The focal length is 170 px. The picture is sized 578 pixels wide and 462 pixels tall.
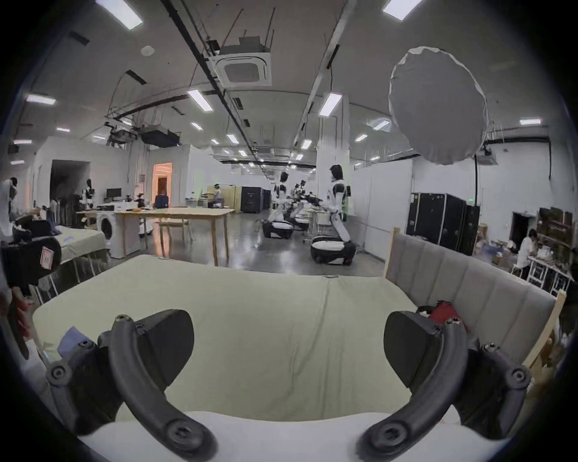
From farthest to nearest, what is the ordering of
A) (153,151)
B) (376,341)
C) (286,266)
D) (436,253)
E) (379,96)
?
(153,151)
(379,96)
(286,266)
(436,253)
(376,341)

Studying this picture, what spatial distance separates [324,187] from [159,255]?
5.21 m

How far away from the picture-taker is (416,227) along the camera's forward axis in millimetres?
3577

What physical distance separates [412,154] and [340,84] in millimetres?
5160

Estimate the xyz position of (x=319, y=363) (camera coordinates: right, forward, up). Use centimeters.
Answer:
(9.7, 43.8, -42.6)

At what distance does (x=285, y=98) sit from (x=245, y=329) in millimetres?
7487

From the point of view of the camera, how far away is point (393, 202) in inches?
98.19

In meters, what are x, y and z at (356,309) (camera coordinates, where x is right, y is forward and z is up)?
(0.331, 0.746, -0.385)

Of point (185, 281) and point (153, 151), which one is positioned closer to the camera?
point (185, 281)

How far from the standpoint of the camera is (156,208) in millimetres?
2076

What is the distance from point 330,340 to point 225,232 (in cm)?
227.7

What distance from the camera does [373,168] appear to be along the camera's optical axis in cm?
296.4

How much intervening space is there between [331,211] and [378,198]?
1172mm

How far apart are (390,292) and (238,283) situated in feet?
3.02

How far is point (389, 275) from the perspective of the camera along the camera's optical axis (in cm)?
107.0

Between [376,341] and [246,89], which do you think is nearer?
[376,341]

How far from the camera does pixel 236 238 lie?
150.00 inches

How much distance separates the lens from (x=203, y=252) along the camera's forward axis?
8.941 ft

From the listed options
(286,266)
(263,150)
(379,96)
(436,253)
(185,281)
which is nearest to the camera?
(436,253)

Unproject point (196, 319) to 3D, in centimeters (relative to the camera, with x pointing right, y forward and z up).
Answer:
(-38.0, 57.7, -36.5)

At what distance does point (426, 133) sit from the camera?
0.81m

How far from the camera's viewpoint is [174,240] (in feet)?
10.30

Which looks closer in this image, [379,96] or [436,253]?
[436,253]
